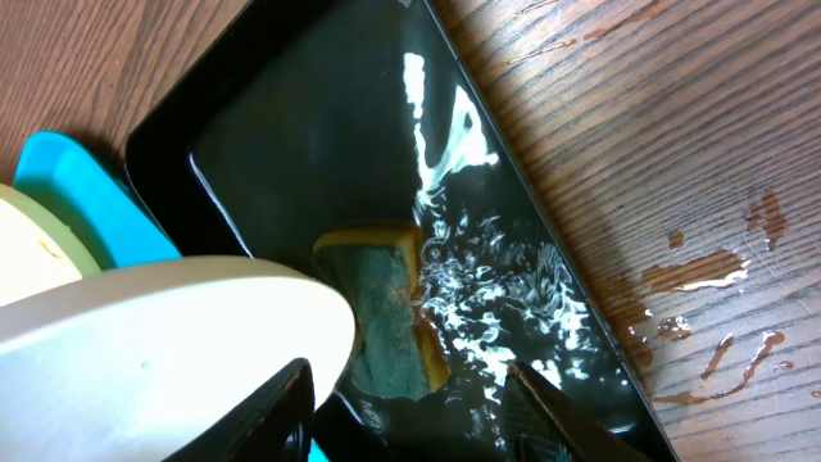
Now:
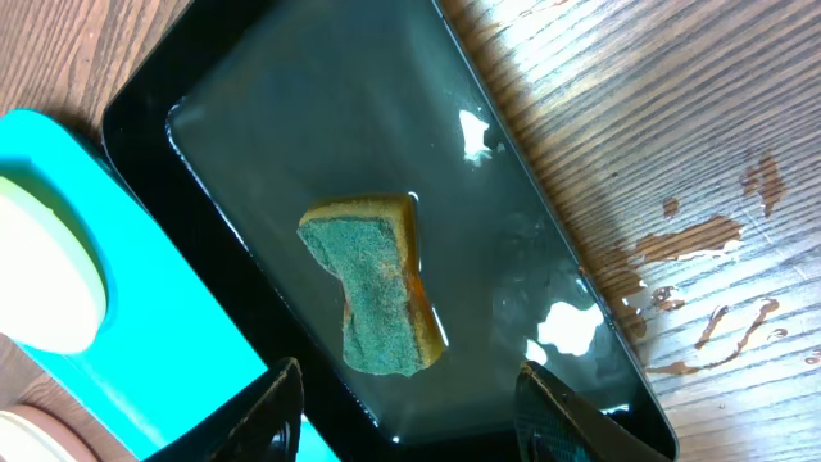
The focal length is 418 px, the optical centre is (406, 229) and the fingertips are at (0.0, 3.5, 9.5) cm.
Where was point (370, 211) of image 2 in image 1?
[382, 239]
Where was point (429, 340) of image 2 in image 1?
[436, 364]
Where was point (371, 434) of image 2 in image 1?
[377, 456]
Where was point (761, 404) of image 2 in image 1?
[768, 437]
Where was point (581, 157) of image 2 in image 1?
[588, 189]
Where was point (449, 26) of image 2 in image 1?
[462, 65]
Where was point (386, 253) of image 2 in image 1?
[397, 279]
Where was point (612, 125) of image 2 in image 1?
[619, 160]
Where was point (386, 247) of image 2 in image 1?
[397, 273]
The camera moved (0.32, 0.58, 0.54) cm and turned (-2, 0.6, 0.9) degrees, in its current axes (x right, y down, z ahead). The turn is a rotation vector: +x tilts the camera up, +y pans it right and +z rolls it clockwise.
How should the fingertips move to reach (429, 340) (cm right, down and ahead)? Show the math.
Match in image 1: (436, 364)
Lens distortion: small
With the camera's turn undone = (436, 364) rotated by (2, -0.6, -0.9) degrees = (433, 348)
Shift in y = 348 - 340 = 8 px, too small to triangulate
Depth ~ 21.8 cm
Right of the camera = (x - centre x) * depth / focal length = (429 - 406) * 21.8 / 418 = 1.2 cm
Down from the camera = (y - centre y) * depth / focal length = (340 - 229) * 21.8 / 418 = 5.8 cm
Offset = (right, down, depth) - fingertips = (1.2, 5.8, 21.8) - (0.0, 3.5, 9.5) = (1.2, 2.3, 12.3) cm
Between the fingers? no
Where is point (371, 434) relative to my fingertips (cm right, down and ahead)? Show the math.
Match in image 1: (377, 456)
Lens distortion: small
With the camera's turn undone = (377, 456) rotated by (2, -0.6, -0.9) degrees = (377, 438)
Shift in x = 377 - 371 = 6 px, too small to triangulate
Depth ~ 28.2 cm
Right of the camera = (x - centre x) * depth / focal length = (371 - 406) * 28.2 / 418 = -2.4 cm
Down from the camera = (y - centre y) * depth / focal length = (434 - 229) * 28.2 / 418 = 13.8 cm
Offset = (right, down, depth) - fingertips = (-2.4, 13.8, 28.2) - (0.0, 3.5, 9.5) = (-2.4, 10.3, 18.7) cm
Between the fingers? no
